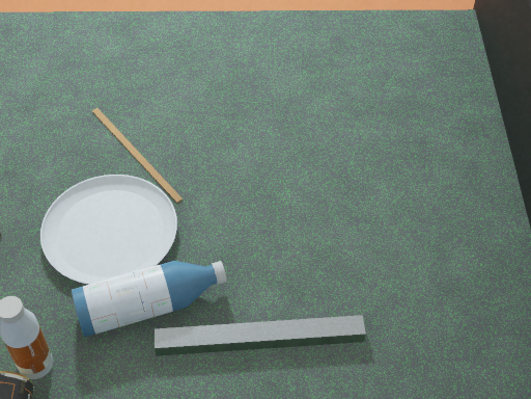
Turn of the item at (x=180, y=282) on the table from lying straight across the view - 19 deg
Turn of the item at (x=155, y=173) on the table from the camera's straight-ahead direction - 39 deg
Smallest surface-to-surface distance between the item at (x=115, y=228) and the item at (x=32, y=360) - 10.0 centimetres
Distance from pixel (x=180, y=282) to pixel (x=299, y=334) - 17.0 centimetres
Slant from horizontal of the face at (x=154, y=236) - 0 deg
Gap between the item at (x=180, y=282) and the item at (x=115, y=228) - 0.9 centimetres
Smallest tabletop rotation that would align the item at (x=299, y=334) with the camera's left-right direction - 4 deg
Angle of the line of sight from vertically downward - 38 deg
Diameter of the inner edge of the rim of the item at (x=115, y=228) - 19.2 centimetres
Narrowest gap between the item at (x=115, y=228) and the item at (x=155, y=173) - 1.5 centimetres
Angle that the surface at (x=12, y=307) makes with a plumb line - 90 deg
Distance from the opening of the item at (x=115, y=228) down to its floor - 1.2 centimetres
